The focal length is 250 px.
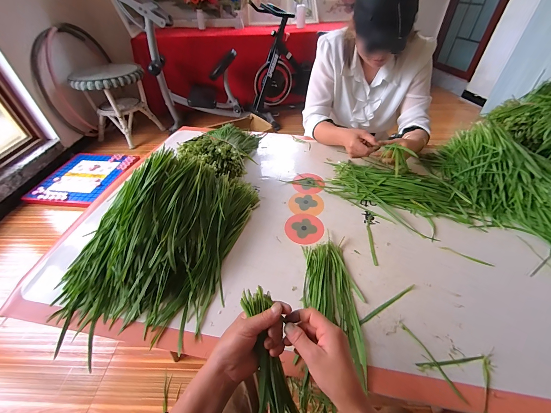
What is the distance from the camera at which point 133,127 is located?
87.54 inches

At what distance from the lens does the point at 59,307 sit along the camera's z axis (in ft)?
1.533

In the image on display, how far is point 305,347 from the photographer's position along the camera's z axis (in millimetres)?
314

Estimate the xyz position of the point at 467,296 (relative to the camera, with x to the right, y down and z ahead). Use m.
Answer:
(0.369, 0.173, 0.476)

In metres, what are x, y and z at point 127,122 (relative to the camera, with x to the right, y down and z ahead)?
(-1.267, -0.725, 2.123)

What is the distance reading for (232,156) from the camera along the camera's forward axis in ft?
2.253

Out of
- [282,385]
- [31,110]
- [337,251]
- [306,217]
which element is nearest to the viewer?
[282,385]

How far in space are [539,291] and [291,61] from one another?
2.602 m

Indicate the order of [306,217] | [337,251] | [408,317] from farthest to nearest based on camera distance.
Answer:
[306,217] > [337,251] > [408,317]

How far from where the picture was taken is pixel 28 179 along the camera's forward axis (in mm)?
1696

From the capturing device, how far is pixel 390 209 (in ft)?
2.110

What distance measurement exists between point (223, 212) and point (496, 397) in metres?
0.555

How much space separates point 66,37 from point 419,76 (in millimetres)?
2525

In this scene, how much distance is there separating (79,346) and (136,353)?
25.0 centimetres

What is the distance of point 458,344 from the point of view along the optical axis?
41.6 centimetres

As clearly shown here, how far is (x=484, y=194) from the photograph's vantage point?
2.124 ft

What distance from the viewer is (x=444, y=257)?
0.534m

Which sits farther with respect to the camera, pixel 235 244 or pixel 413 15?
pixel 413 15

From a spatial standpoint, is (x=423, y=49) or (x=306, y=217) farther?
(x=423, y=49)

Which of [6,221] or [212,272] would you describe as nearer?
[212,272]

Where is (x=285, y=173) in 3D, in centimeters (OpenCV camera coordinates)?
(3.2, -10.3, 77.2)

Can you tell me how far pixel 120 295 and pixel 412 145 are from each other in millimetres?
815

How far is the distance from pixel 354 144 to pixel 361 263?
348mm
